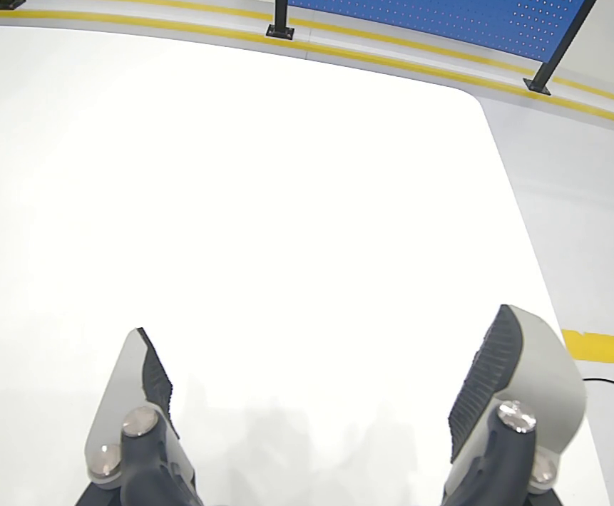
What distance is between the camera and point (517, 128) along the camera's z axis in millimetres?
1697

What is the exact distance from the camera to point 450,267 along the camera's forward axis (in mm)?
255

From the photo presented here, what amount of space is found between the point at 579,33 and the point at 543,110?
436mm

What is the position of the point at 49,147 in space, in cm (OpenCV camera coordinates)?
(-21.5, -8.8, 30.4)

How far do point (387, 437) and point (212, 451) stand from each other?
9.1 cm

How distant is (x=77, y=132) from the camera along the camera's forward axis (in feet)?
1.042

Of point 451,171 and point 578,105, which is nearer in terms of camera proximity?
point 451,171

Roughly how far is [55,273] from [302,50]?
1.622 metres

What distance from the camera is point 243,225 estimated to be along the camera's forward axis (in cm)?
26.6

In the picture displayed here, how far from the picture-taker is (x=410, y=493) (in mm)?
159

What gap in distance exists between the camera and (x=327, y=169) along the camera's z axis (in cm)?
31.5

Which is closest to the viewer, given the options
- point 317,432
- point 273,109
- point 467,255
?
point 317,432

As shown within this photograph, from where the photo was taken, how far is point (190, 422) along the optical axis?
0.576 feet

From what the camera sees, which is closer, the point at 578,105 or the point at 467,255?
the point at 467,255

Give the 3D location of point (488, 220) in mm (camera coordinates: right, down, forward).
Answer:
(157, -28, 292)

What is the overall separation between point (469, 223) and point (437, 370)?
14.3 centimetres

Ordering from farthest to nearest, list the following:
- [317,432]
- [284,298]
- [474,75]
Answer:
[474,75] > [284,298] > [317,432]

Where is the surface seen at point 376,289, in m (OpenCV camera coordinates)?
(0.047, 0.027, 0.237)

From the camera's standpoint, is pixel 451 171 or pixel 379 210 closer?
pixel 379 210

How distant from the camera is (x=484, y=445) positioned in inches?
2.71

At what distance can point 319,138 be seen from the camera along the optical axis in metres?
0.344

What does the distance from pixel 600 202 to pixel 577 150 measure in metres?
0.383

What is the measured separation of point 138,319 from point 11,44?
40.3 centimetres
